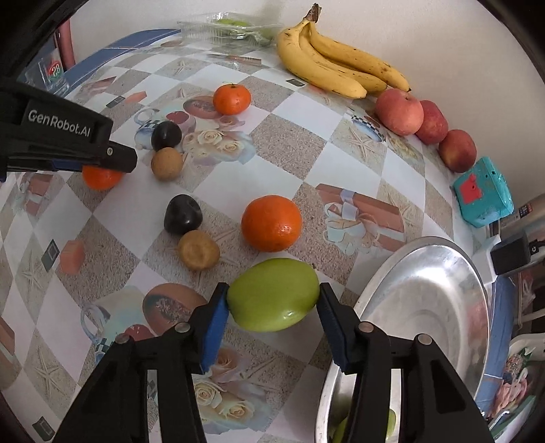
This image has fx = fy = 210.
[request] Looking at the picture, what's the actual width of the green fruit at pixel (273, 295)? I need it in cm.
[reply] 4.9
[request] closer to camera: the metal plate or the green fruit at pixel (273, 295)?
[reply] green fruit
